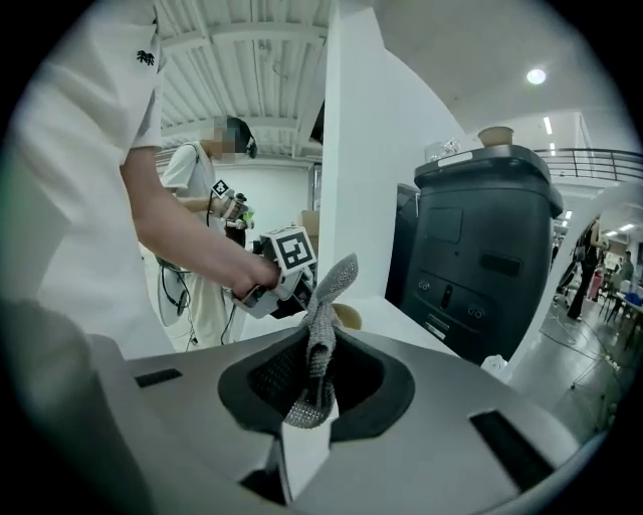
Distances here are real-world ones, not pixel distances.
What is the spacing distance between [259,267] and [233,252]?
0.146 feet

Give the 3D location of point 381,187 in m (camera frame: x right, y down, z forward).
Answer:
(0.211, -0.235, 0.486)

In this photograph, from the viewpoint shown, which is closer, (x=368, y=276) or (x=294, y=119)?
(x=368, y=276)

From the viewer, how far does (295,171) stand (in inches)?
127.87

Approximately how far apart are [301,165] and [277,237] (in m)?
3.571

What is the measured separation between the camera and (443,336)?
42.5 cm

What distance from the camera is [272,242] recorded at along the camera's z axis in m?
0.220

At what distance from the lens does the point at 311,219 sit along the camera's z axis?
1.551 m

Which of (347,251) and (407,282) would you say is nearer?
(347,251)

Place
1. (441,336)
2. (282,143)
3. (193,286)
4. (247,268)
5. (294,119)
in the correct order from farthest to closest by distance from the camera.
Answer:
(282,143)
(294,119)
(193,286)
(441,336)
(247,268)

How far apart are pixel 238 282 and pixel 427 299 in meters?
0.653

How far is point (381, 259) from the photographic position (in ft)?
1.796

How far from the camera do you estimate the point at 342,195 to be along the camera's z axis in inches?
18.22

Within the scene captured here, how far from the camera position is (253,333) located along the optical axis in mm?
353

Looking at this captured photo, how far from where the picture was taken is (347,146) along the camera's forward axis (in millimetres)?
429

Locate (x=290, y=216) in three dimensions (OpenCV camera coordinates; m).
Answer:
(-0.689, -0.867, 3.386)

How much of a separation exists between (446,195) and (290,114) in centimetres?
273.3
